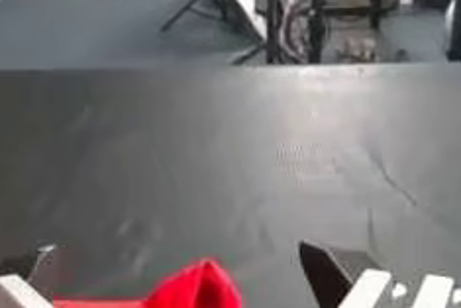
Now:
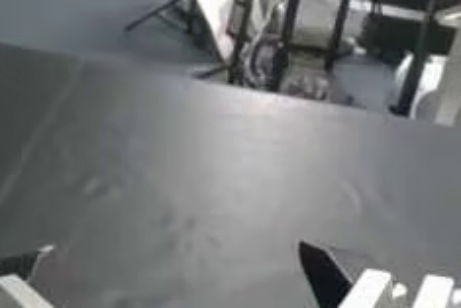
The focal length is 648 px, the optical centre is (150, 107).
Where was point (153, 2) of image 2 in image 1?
out of view
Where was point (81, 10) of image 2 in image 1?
[116, 20]
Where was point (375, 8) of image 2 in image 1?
out of view
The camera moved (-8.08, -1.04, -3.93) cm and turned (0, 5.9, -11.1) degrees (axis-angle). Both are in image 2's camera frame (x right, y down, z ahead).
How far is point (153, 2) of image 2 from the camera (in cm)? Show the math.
Match in image 1: out of view, so can't triangulate
Depth by eye ≈ 417.6 cm
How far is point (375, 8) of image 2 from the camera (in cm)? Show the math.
Match in image 1: out of view, so can't triangulate
Depth by eye ≈ 382.6 cm
